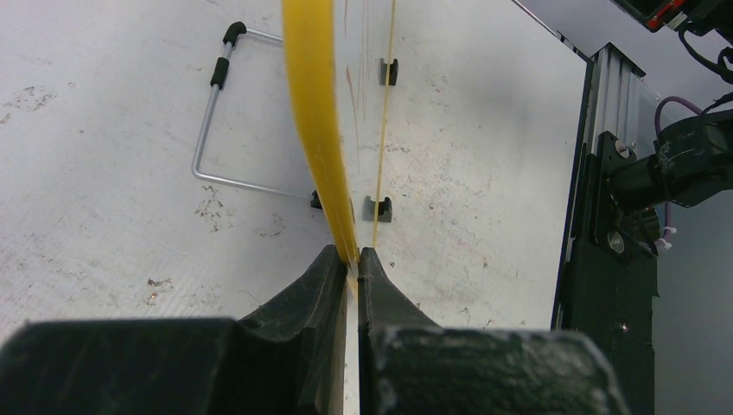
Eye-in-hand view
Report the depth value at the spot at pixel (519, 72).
About 513 millimetres from the camera.
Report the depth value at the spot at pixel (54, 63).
About 275 millimetres from the camera.
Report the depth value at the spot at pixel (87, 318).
About 236 millimetres from the camera.
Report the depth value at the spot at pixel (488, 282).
About 377 millimetres from the camera.
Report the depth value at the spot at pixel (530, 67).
About 526 millimetres from the camera.
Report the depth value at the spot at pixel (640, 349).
About 435 millimetres from the camera.
